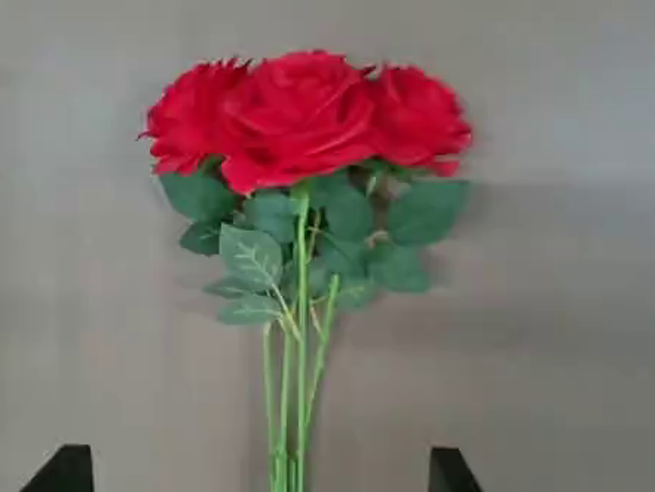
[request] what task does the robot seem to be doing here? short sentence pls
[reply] It seems to be getting ready to pick up the bunch of roses.
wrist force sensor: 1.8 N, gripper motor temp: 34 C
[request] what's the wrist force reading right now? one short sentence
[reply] The wrist force sensor reads 1.8 N.
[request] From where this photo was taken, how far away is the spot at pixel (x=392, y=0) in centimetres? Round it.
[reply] 42 cm
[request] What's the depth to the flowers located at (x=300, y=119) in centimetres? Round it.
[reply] 34 cm
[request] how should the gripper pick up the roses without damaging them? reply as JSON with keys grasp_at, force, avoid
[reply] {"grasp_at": "stems", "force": "gentle", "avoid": "squeezing the petals"}
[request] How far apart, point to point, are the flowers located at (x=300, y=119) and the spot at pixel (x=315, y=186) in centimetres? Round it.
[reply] 6 cm
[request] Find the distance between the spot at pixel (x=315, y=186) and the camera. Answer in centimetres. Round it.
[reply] 38 cm
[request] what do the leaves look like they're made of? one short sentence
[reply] They look like artificial leaves, probably fabric or plastic.
